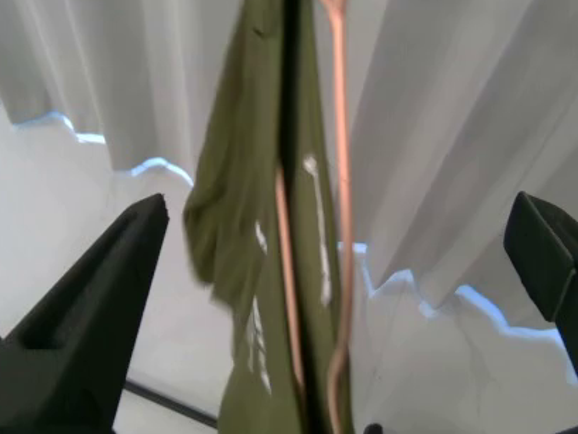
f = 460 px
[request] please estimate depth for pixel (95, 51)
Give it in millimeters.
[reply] 1067 mm
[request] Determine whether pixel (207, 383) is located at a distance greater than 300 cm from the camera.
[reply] No
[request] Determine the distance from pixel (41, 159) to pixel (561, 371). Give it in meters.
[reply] 1.607 m
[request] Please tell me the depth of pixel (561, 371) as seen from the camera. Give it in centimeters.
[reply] 119.8 cm
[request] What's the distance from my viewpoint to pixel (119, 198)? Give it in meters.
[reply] 1.348 m
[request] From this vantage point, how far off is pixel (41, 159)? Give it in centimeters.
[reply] 140.3 cm
